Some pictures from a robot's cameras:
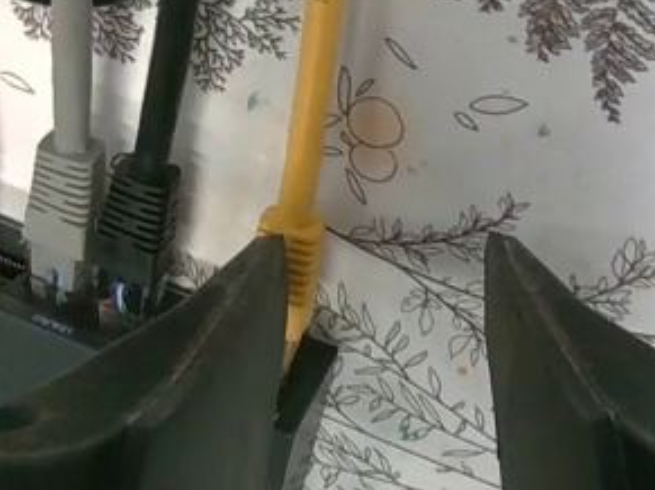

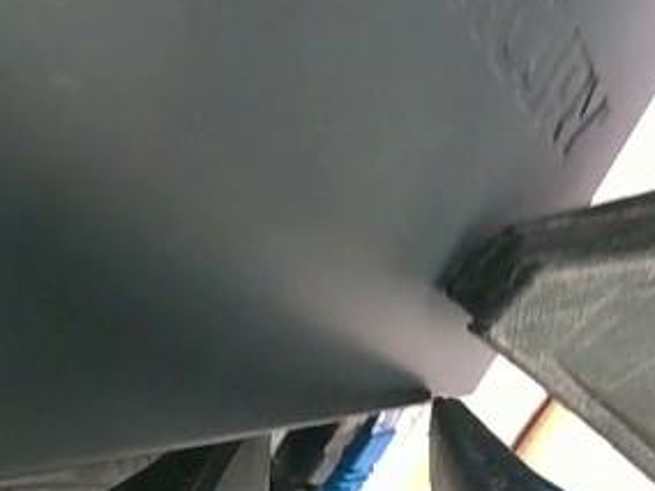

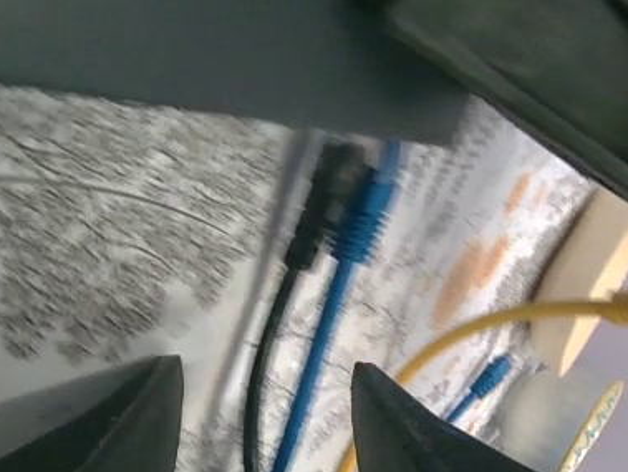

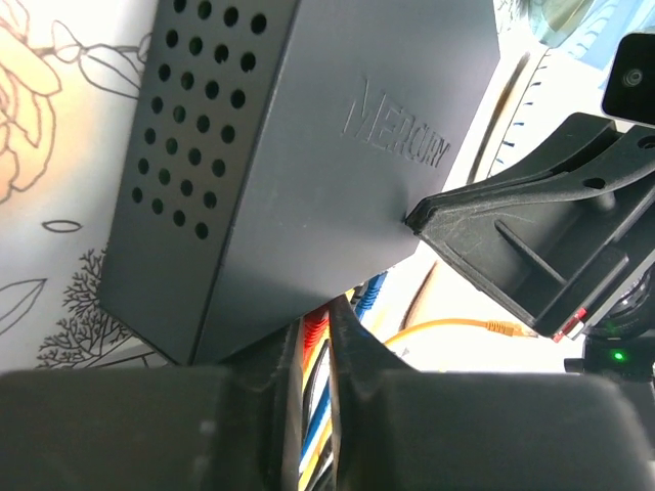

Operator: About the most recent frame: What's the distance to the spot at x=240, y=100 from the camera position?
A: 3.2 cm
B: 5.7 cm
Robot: B
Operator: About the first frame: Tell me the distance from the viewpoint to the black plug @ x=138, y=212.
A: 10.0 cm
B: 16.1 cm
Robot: B
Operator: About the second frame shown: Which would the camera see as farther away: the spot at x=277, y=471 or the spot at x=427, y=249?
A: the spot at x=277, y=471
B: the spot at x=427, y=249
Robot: A
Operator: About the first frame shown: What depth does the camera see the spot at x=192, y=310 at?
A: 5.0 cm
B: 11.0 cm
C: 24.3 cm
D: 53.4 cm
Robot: B
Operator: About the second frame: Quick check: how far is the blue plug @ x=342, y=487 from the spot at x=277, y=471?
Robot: 1.2 cm
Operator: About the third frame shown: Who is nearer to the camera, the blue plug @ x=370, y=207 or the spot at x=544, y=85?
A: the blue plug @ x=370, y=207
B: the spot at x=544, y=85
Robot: B
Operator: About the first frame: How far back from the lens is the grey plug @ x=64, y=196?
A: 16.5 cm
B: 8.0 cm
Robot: A
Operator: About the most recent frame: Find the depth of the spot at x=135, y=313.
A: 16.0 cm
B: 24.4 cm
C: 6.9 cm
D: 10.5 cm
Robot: C
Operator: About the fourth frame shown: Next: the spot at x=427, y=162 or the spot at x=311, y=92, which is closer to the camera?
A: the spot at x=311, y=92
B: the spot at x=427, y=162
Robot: A
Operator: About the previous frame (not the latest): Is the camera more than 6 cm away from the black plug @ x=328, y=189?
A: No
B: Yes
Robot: B
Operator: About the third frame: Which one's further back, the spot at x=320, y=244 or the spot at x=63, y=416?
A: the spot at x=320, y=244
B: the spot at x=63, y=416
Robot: A
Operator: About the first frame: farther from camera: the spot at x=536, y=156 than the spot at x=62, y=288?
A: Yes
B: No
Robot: B
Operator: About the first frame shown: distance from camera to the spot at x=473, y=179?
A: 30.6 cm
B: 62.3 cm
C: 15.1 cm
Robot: C
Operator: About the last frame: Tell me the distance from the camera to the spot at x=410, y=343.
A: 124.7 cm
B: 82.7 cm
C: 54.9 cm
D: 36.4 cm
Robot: C
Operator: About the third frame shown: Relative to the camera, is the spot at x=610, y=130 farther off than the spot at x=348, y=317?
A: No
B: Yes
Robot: A
